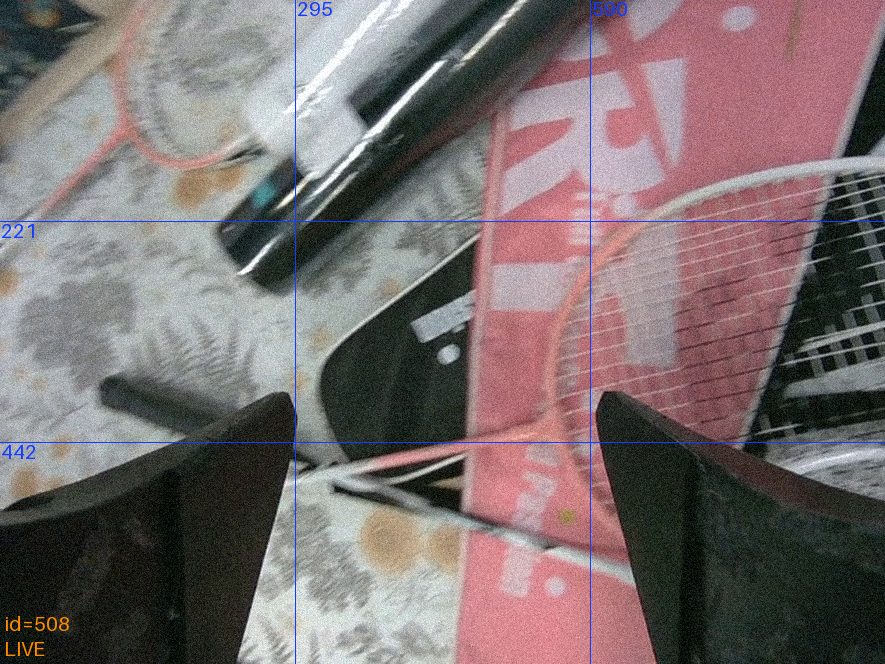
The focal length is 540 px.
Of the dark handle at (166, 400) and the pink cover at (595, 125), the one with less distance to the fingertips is the pink cover.
